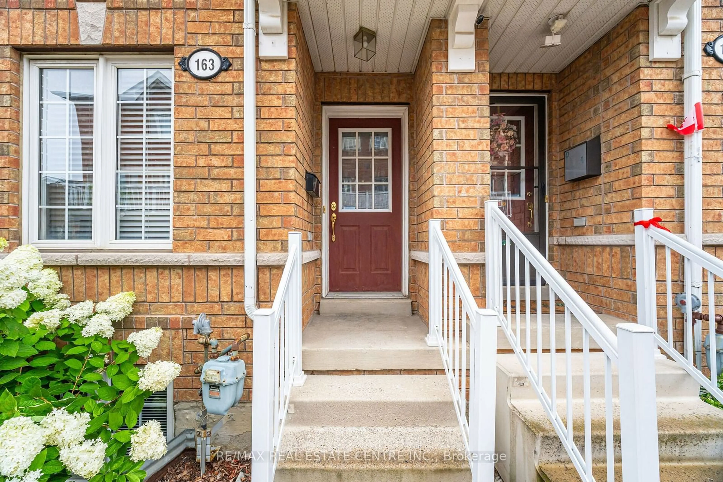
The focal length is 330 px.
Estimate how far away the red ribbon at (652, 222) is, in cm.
203.7
